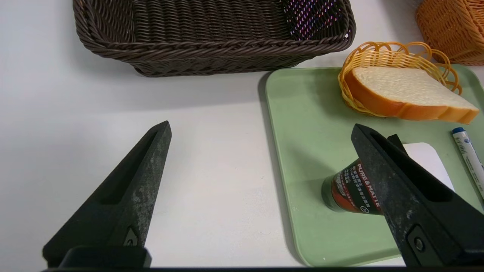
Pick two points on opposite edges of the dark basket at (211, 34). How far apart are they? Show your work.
True size ≈ 28.4 cm
Opposite edges: (79, 38), (354, 38)
Apparent size = 354 − 79 = 275 px
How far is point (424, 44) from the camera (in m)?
0.41
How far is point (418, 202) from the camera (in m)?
0.08
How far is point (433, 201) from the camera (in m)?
0.08
